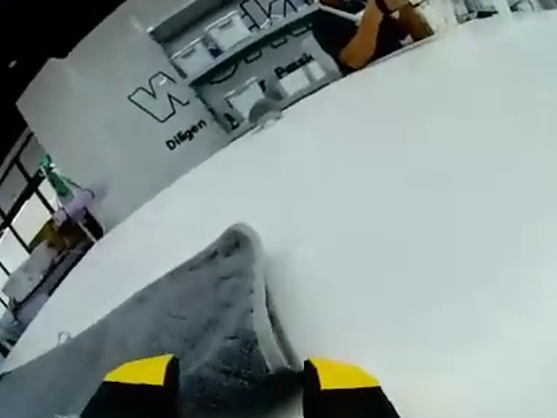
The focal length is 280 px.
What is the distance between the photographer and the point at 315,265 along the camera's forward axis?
0.183 m

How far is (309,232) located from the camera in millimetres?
221

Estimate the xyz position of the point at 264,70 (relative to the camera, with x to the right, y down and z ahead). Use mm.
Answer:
(-101, -1344, 2504)

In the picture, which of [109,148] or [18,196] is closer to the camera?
[109,148]

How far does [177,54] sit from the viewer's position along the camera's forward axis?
1877 millimetres

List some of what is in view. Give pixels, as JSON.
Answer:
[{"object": "towel", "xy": [174, 318]}]

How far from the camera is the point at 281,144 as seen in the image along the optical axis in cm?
54.4

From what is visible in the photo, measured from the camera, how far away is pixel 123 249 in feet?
1.951

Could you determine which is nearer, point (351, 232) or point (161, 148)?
point (351, 232)

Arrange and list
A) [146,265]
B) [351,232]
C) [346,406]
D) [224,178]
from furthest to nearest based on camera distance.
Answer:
[224,178]
[146,265]
[351,232]
[346,406]

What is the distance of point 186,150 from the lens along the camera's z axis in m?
2.669

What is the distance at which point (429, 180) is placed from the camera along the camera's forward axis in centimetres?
18.6

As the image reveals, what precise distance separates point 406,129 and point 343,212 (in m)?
0.143

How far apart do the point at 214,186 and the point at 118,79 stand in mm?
2575

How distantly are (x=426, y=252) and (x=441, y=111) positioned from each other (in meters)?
0.211

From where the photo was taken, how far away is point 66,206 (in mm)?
1928

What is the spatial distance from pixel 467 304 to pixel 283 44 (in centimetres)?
284.9

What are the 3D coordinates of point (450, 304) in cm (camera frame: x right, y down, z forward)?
(7.8, 4.0, 10.4)
